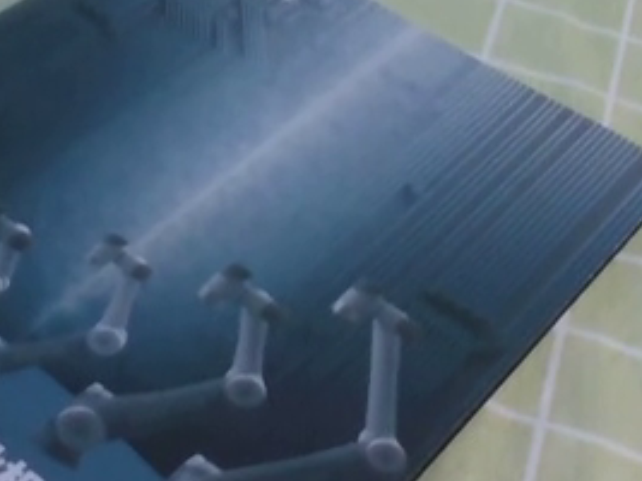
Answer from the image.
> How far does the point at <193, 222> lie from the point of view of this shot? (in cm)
Roughly 44.2 centimeters.
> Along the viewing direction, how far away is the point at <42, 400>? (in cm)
Somewhere near 38.5 centimeters.
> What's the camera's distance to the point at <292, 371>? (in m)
It's roughly 0.410 meters from the lens.
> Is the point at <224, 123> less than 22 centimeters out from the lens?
No.
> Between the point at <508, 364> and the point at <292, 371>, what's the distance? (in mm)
Roughly 66 millimeters in a straight line.
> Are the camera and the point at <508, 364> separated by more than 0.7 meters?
No.
